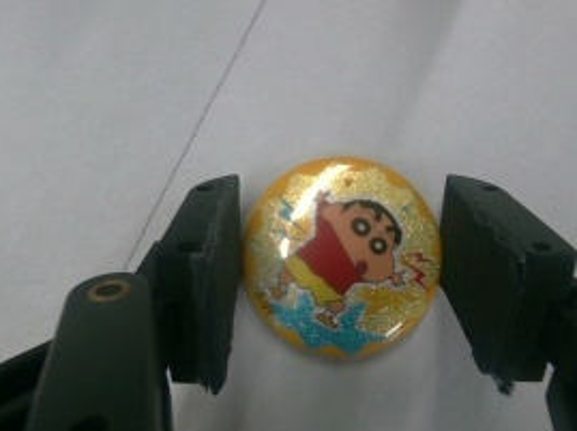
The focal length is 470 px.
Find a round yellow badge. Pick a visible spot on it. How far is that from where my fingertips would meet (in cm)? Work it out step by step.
Where the fingertips would meet: at (331, 237), depth ≈ 10.8 cm
Round yellow badge: at (344, 236), depth ≈ 9.3 cm
Ahead = object depth - fingertip depth = 9.3 - 10.8 = -1.5 cm
Right of the fingertips ≈ 0.2 cm
Down from the fingertips ≈ 0.0 cm
Distance = sqrt(ahead^2 + right^2 + down^2) = sqrt((-1.5)^2 + 0.2^2 + 0.0^2) = 1.5 cm
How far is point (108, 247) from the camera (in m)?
0.107
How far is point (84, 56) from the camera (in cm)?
10.9
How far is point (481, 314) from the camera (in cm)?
8.6
